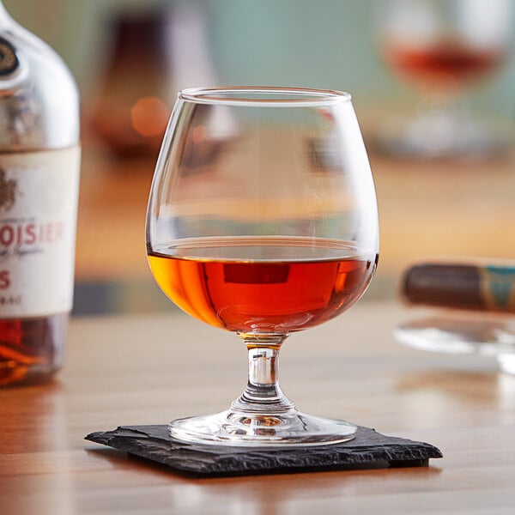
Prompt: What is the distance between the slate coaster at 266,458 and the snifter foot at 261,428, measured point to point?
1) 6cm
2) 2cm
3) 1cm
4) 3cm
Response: 4

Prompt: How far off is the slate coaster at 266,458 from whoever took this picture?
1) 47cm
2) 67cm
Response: 2

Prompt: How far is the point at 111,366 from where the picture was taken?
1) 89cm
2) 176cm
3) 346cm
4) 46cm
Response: 1

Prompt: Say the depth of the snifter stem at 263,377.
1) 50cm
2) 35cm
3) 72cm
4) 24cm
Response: 3

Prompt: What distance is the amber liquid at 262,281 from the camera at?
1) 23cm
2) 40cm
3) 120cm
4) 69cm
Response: 4

